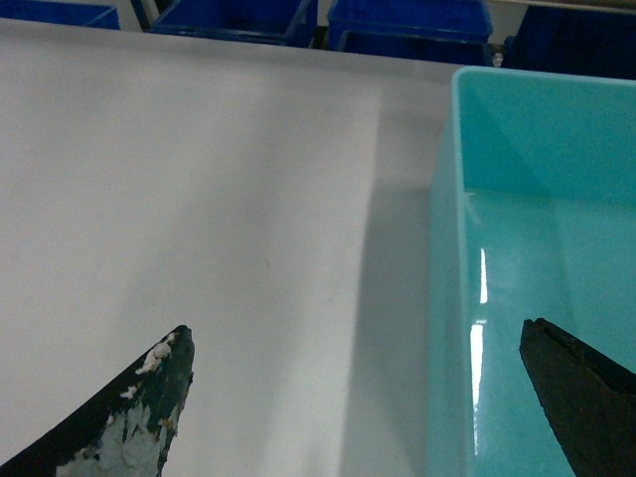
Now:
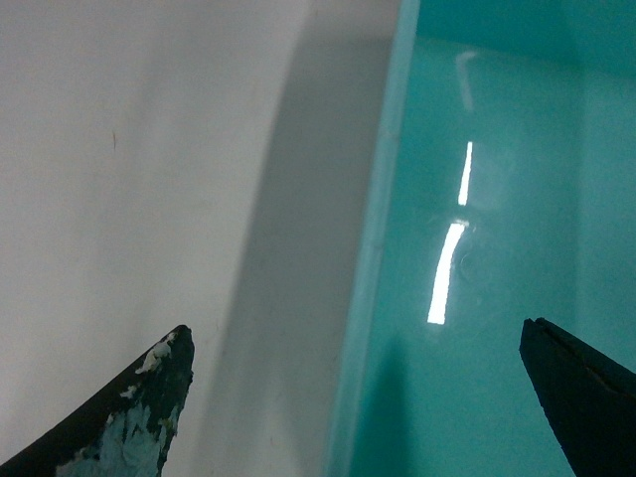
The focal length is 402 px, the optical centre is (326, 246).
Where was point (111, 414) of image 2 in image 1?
on the gripper
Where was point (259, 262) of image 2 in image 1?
[367, 333]
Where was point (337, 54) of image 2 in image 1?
[393, 201]
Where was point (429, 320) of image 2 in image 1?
[484, 362]
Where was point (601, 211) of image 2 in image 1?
[583, 282]
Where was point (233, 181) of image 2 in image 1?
[342, 284]
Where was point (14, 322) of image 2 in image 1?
[219, 382]
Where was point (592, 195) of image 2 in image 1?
[574, 273]
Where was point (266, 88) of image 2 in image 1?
[354, 226]
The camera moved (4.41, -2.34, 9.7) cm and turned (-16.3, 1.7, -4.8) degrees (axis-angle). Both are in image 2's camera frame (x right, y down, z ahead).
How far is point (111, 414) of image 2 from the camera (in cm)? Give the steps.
Same point in image 1: it moves with the camera, so can't triangulate
Depth by eye: about 6.8 cm
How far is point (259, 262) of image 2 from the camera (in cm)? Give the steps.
Same point in image 1: (367, 333)
Lens distortion: small
With the camera's turn undone = (367, 333) rotated by (16.3, -1.7, 4.8) degrees = (352, 220)
Parallax in x = 352 - 259 = 93 px
Pixels from centre = 352 - 326 = 26 px
Depth = (focal length * move right - pixels from centre * move ahead) / parallax = (402 * 4.41 - 26 * 9.7) / 93 = (1772.82 - 252.2) / 93 = 1520.62 / 93 = 16.4 cm
